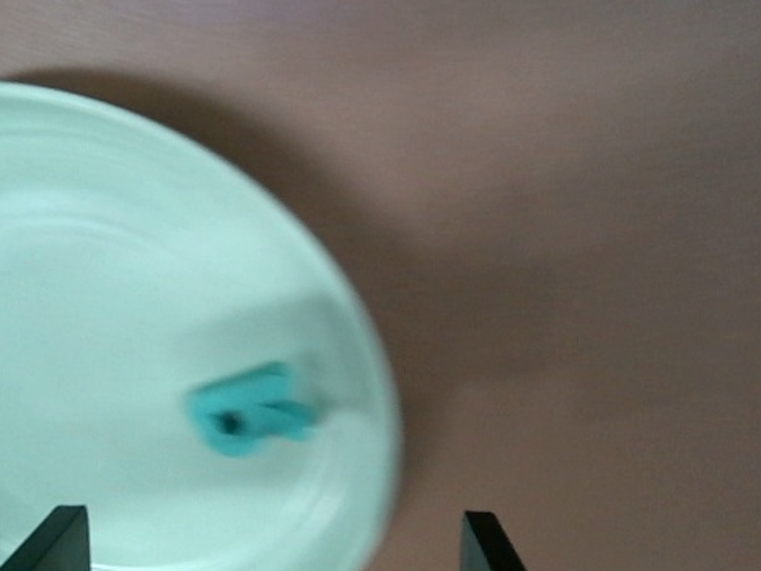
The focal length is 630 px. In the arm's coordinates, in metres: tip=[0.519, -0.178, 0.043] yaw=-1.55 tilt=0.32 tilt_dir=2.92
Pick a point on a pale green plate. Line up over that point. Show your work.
Pale green plate: pixel (38, 284)
Spot straight below the gripper: (294, 445)
Error right in the image ≈ -0.076 m
Error up in the image ≈ 0.054 m
Image right, in the arm's axes = (cos(yaw), sin(yaw)) = (cos(-1.55), sin(-1.55)) = (0.021, -1.000)
Image up, in the arm's axes = (-sin(yaw), cos(yaw)) = (1.000, 0.021)
Move = error right × image right + error up × image up = -0.076 × (0.021, -1.000) + 0.054 × (1.000, 0.021) = (0.052, 0.077) m
New position = tip + move = (0.519, -0.178) + (0.052, 0.077) = (0.571, -0.101) m
Length of the move = √(0.052² + 0.077²) = 0.093 m
Lined up before moving (within 0.02 m)? 0.093 ≥ 0.02, so no
